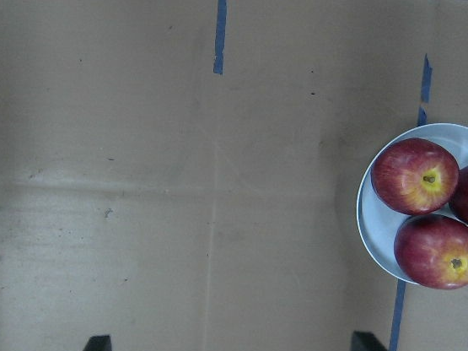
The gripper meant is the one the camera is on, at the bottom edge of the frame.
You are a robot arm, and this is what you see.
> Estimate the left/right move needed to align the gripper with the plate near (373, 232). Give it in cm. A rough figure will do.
It comes to 19 cm to the right.
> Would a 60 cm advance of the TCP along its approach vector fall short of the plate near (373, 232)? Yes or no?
No
